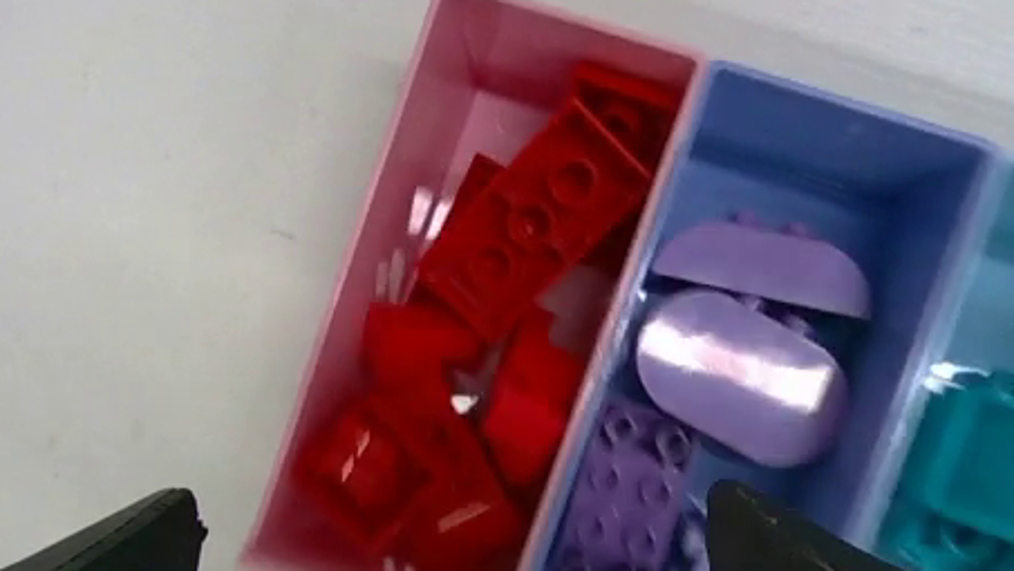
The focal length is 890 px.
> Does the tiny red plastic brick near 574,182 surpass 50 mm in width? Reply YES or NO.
NO
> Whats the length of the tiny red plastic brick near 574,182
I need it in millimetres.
Best guess, 64 mm.
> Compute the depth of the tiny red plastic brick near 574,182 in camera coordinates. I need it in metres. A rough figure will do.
The tiny red plastic brick near 574,182 sits about 0.24 m away.
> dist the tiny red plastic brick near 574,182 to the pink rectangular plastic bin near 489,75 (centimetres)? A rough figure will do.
That's roughly 6 cm.
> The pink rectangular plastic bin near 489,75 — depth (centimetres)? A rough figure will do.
I'd say 28 cm.
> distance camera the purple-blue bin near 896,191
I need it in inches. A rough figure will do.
It's 10 in away.
